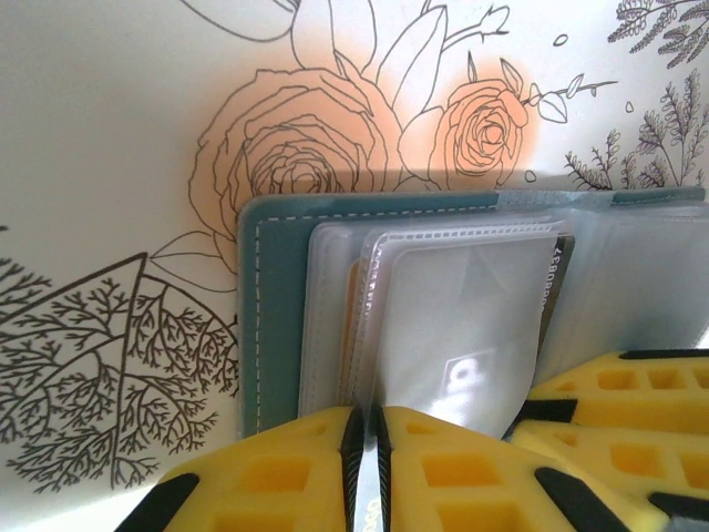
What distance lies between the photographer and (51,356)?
0.219 ft

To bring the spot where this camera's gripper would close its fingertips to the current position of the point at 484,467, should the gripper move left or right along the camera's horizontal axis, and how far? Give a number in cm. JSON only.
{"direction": "right", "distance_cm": 1.8}

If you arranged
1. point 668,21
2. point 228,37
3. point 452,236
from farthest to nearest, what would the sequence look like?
point 668,21 > point 452,236 > point 228,37

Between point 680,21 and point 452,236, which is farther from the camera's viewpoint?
point 680,21

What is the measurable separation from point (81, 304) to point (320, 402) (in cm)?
4.6

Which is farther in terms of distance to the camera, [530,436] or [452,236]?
[530,436]

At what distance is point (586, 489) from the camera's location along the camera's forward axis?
5.7 cm

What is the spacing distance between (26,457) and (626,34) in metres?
0.152

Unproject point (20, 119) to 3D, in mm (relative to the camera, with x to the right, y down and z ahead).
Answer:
(-43, -19, 54)

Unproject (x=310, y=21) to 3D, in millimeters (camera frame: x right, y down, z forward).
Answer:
(-7, -38, 67)

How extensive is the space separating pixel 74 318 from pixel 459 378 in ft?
0.257

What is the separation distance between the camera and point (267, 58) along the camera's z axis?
0.216ft

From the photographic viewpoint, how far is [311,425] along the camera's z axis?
0.261ft

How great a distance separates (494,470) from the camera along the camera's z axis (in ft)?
0.209

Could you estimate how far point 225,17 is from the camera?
6.1 cm

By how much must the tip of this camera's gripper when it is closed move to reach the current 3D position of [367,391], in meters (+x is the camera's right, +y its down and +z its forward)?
(0.000, -0.009, -0.006)

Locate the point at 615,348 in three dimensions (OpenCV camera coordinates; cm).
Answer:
(8.2, 2.6, 13.6)

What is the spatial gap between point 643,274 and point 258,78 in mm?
119

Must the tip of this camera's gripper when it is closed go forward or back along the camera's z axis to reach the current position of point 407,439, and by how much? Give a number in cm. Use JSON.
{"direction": "back", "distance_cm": 2.1}

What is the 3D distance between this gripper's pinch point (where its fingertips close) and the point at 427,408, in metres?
0.015

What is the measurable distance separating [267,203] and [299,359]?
0.032 m

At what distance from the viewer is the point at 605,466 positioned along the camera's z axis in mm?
96

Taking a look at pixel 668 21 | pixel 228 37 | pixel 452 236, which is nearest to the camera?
pixel 228 37

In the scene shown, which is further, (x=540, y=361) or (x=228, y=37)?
(x=540, y=361)

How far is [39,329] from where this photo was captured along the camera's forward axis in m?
0.065

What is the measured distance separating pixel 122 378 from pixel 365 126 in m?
0.061

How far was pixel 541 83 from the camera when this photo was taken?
3.76 inches
